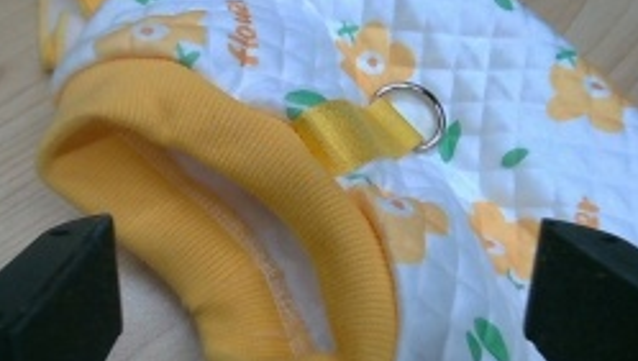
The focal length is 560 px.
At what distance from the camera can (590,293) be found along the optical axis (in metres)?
0.084

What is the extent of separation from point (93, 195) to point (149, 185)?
1.6 cm

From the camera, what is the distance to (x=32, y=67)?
0.189m

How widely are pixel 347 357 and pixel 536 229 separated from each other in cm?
7.8

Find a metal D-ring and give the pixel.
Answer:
[408, 111]

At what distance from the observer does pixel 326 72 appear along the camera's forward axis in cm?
16.2

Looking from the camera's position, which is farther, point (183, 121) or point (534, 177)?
point (534, 177)

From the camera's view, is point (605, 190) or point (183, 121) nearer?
point (183, 121)

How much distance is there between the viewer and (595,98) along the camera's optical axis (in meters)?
0.179

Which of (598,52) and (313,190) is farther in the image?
(598,52)

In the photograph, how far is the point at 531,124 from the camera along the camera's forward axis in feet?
0.576

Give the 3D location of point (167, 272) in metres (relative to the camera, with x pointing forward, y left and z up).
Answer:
(0.147, 0.041, -0.025)

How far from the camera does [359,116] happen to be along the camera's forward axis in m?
0.156

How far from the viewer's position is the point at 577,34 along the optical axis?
239mm

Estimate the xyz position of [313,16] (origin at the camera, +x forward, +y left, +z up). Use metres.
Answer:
(0.186, 0.002, 0.053)

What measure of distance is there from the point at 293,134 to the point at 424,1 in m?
0.076

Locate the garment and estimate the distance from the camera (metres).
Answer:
(441, 206), 0.143 metres

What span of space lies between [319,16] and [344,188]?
76 mm

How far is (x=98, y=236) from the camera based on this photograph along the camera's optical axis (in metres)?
0.086
